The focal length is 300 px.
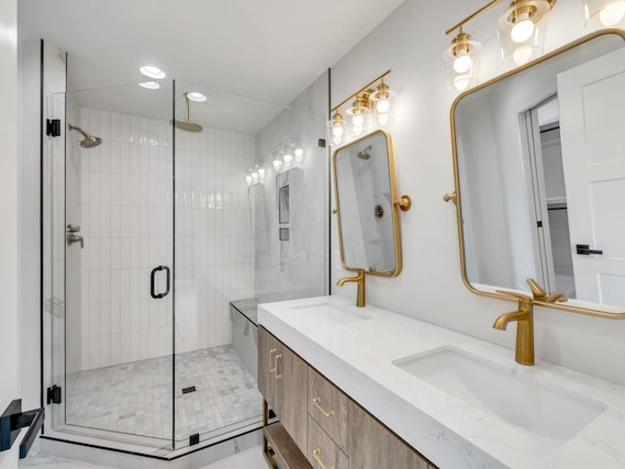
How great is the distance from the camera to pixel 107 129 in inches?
104

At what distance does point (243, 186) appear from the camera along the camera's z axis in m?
2.41

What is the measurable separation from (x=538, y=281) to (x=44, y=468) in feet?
8.72

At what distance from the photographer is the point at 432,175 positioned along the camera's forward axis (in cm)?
138

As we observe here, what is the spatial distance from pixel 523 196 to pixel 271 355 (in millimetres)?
1369

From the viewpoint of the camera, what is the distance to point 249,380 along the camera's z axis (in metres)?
2.31

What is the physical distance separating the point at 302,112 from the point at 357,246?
1.18 metres

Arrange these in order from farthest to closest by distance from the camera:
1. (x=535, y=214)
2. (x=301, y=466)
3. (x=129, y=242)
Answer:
1. (x=129, y=242)
2. (x=301, y=466)
3. (x=535, y=214)

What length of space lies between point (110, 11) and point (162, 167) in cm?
120

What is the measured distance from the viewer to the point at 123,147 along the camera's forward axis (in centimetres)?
274

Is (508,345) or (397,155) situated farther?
(397,155)

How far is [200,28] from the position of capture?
1.75 meters

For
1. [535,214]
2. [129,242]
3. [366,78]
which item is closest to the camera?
[535,214]

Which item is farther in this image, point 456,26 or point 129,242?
point 129,242

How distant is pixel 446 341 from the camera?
1180 millimetres

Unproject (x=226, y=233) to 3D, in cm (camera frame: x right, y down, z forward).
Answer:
(-68, -1, 240)

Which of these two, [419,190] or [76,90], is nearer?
[419,190]

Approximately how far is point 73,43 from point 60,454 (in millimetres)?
2524

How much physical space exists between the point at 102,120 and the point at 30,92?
2.17 ft

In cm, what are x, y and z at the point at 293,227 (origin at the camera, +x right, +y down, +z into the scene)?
(-14, -5, 233)

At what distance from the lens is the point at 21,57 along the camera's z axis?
1897 millimetres

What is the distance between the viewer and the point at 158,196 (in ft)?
8.93

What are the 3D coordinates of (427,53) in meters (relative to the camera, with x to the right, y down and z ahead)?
(0.55, -0.85, 1.39)
